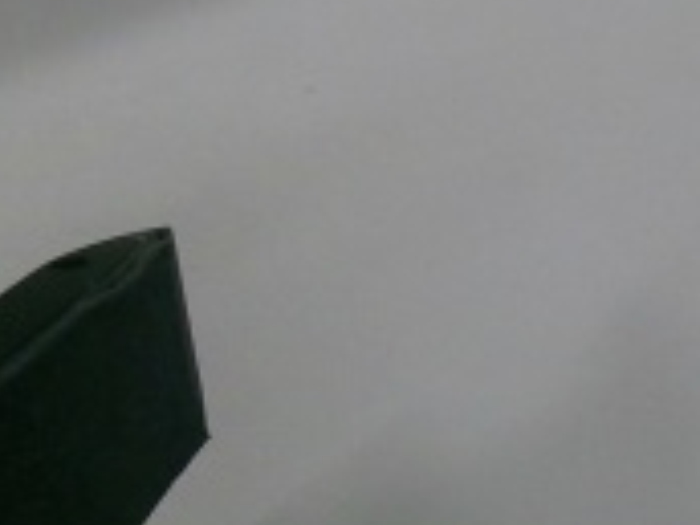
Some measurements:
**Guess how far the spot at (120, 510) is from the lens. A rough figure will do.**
8 centimeters.

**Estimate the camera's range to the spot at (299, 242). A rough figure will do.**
16 centimeters.

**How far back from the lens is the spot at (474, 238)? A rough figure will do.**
16 centimeters.

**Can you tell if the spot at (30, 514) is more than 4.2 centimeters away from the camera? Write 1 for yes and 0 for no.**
1

